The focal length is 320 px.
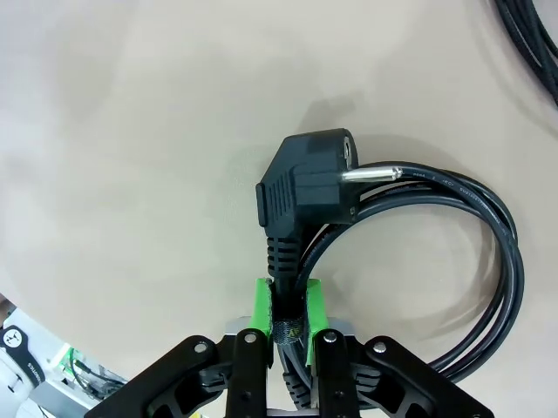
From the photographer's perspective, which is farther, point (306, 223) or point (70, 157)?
point (70, 157)

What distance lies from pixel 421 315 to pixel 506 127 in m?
0.121

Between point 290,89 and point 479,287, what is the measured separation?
15.7 centimetres

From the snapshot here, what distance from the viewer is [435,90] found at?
4.91 inches

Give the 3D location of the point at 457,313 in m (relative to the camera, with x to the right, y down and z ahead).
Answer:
(0.113, 0.062, 0.172)

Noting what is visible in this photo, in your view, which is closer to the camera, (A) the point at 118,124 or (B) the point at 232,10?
(B) the point at 232,10

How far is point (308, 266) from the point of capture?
0.452 ft

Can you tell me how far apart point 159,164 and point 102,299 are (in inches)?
5.35

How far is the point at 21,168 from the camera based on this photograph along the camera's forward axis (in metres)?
0.183

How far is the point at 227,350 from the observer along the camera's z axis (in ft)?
0.339

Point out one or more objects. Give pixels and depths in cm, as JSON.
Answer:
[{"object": "black coil", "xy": [493, 260], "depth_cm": 15.4}]

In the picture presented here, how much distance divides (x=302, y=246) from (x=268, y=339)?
0.138 feet

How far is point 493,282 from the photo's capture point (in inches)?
6.28

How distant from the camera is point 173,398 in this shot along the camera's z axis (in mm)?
82

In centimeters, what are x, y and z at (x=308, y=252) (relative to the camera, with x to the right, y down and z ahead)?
(1.2, 1.6, 13.8)

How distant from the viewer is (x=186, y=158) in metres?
0.159

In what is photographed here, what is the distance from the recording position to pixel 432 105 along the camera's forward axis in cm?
12.8

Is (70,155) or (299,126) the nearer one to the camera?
(299,126)
